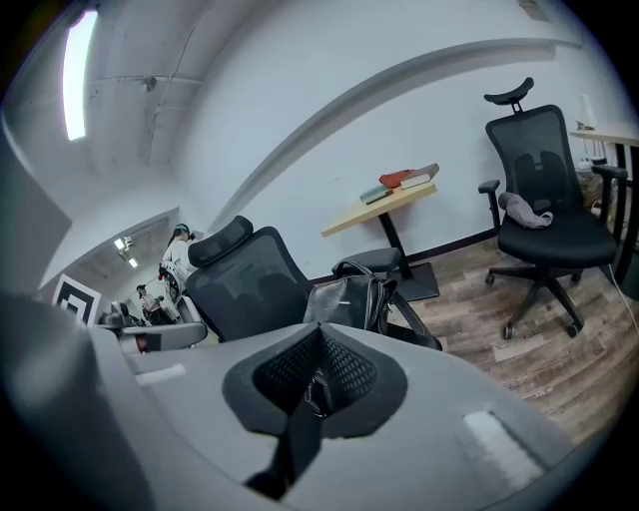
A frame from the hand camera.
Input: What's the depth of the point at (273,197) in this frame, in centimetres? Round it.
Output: 150 cm
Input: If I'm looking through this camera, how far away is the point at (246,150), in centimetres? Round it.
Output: 121 cm
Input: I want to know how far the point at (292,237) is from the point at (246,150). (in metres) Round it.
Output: 1.01 m
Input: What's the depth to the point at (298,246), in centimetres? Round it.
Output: 169 cm
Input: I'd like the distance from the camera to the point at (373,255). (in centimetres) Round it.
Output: 37 cm
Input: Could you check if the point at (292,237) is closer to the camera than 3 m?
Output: yes
